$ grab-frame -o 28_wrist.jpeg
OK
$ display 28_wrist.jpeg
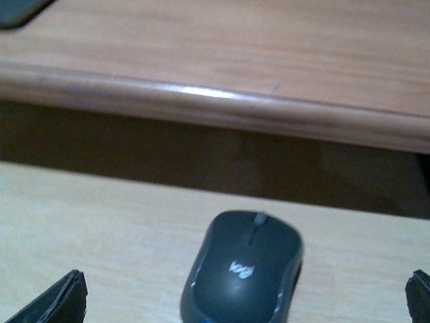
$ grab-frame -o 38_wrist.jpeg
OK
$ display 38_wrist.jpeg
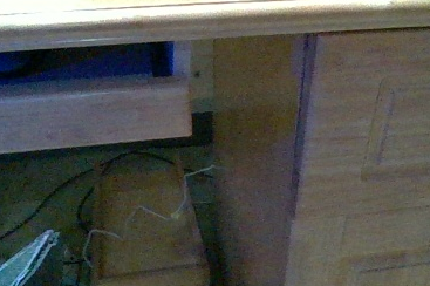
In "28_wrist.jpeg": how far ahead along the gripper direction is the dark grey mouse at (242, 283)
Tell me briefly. Close to 7.5 cm.
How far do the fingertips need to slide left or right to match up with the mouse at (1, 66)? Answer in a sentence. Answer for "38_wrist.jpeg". My estimate is 16.4 cm to the left.
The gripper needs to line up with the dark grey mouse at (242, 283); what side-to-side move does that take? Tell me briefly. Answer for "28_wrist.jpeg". 0.8 cm to the right, more or less.
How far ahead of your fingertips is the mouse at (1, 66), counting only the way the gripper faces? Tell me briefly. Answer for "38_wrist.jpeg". 25.0 cm forward.
